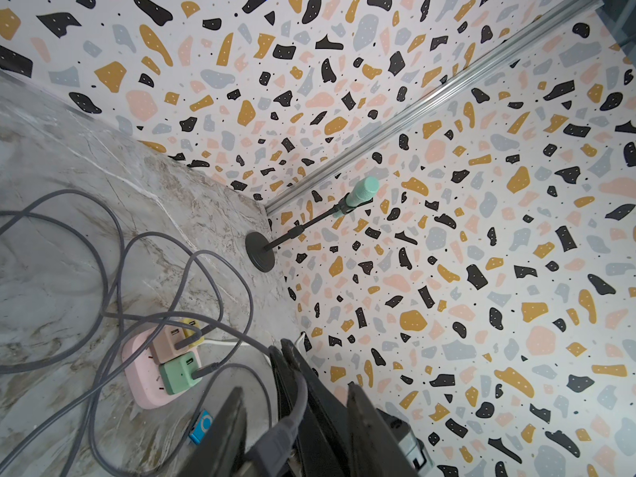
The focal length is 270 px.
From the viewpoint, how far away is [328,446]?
145 mm

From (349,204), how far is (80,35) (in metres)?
0.55

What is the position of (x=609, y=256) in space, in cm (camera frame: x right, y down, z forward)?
(58.5, 3.5, 59.5)

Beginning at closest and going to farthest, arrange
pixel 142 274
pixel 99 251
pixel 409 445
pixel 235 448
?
pixel 235 448
pixel 409 445
pixel 99 251
pixel 142 274

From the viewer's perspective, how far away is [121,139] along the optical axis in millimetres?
489

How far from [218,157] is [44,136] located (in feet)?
1.15

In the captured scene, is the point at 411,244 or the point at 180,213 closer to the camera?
the point at 180,213

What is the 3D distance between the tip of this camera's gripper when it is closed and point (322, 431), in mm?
79

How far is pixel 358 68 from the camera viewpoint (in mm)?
631

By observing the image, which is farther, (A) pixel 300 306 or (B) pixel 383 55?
(A) pixel 300 306

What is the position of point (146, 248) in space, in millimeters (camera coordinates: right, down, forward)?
(-297, 17, 438)

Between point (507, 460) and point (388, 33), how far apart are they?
881 mm

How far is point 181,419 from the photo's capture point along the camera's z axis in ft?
1.21

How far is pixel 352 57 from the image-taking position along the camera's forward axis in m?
0.60

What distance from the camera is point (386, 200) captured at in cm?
79.0

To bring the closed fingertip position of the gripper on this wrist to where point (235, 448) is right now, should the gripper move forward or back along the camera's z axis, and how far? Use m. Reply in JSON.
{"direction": "back", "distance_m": 0.022}

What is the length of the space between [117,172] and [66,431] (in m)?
0.37

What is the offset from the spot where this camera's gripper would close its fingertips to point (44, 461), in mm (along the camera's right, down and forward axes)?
(-264, 154, 142)

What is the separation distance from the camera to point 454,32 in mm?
653

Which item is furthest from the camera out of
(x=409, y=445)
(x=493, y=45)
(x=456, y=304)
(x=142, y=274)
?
(x=493, y=45)

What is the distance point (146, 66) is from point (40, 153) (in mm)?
213

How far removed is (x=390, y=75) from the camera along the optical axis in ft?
2.24

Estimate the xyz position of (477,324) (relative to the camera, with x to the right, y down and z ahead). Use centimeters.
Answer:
(37.1, 19.1, 65.7)

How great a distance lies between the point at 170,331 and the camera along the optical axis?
0.34m

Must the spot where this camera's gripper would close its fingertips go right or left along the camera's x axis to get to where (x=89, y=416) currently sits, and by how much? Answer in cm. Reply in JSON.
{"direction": "left", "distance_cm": 25.6}

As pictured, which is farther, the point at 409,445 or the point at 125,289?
the point at 125,289

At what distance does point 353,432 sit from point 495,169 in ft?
2.54
